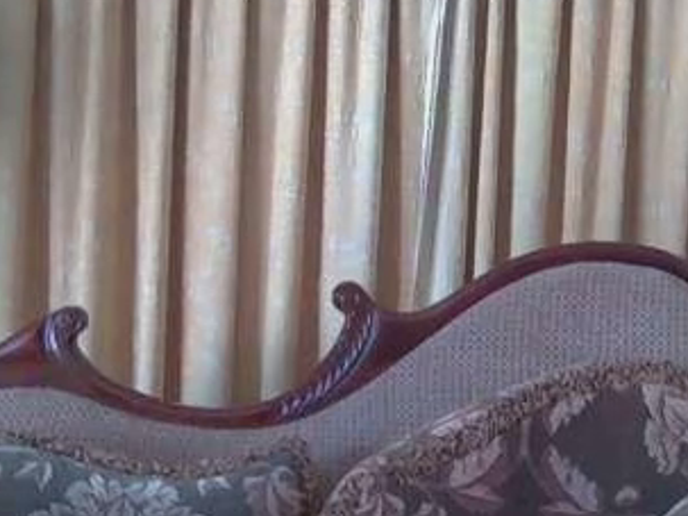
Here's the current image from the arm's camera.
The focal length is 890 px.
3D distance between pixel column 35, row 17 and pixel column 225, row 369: 1.01 m.
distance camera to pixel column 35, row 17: 2.36 m.
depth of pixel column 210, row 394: 2.29 m.
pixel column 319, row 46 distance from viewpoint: 2.31 m.
